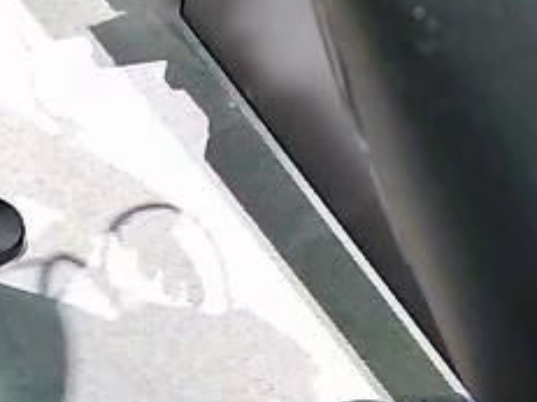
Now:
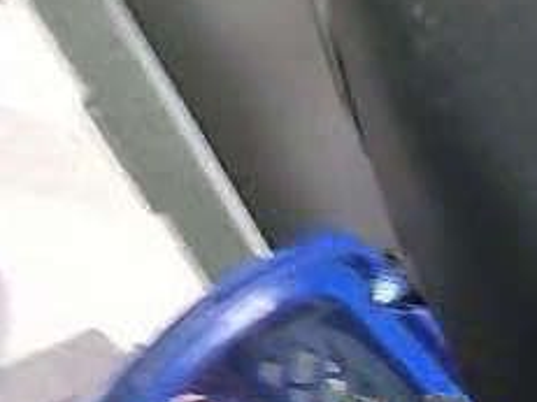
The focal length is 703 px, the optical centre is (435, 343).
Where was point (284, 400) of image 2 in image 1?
out of view
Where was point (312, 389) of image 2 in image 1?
out of view
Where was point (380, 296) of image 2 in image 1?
out of view
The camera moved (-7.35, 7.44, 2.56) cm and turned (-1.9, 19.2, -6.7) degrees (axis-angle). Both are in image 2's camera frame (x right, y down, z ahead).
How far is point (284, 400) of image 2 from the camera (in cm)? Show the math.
Match in image 1: out of view, so can't triangulate
Estimated depth ≈ 44.8 cm
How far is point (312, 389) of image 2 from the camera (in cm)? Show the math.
Match in image 1: out of view, so can't triangulate
Estimated depth ≈ 43.4 cm
